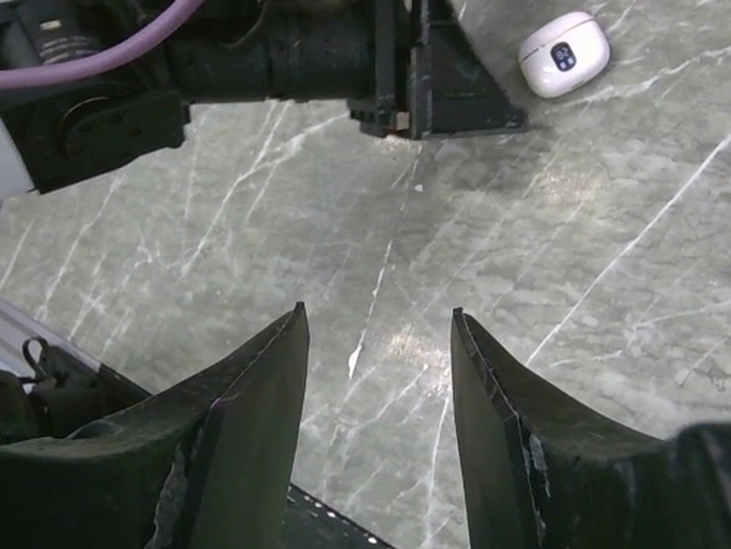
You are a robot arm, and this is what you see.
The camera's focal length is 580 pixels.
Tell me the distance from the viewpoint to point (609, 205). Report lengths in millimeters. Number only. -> 357
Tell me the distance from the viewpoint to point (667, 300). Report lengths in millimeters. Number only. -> 340
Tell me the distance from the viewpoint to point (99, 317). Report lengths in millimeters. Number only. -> 599
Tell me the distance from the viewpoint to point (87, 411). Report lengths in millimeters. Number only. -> 546
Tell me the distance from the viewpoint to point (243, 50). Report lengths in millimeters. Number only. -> 283
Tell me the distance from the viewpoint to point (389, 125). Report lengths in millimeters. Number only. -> 316
